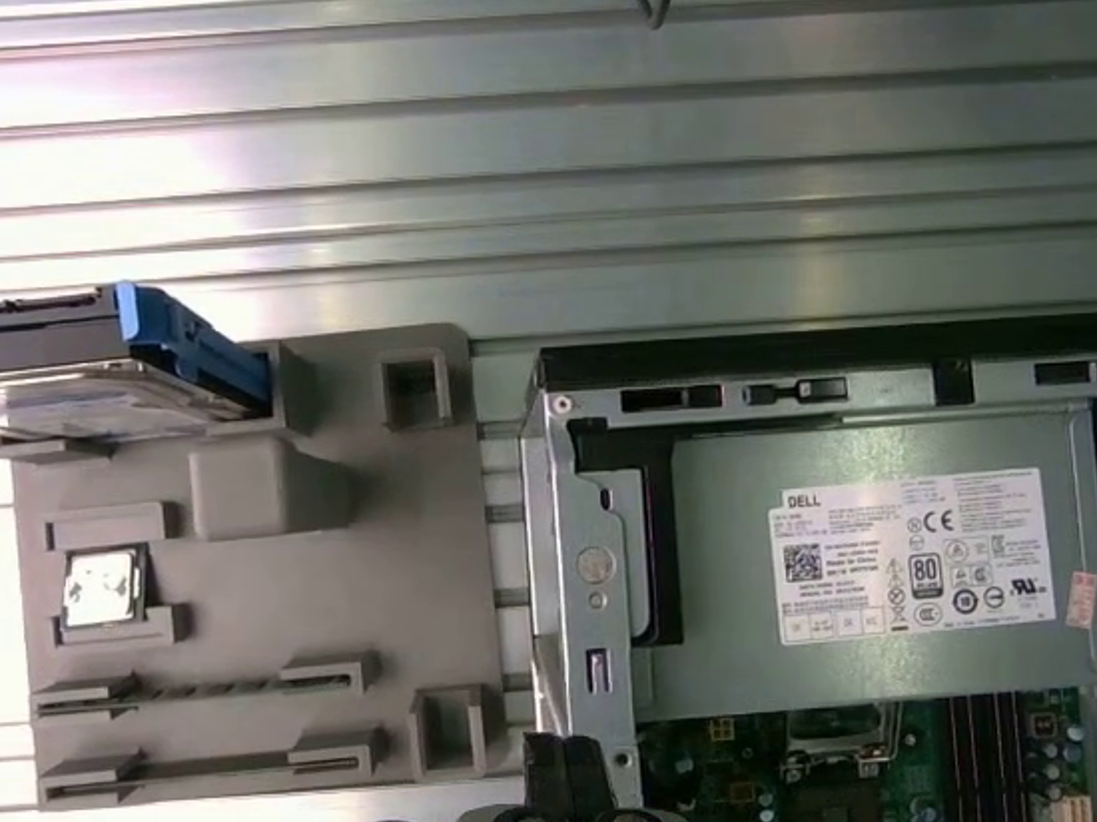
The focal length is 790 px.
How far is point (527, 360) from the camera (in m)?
0.38
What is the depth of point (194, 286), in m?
0.38
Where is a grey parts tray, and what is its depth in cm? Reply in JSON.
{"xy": [312, 647], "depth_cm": 36.5}
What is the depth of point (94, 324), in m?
0.22
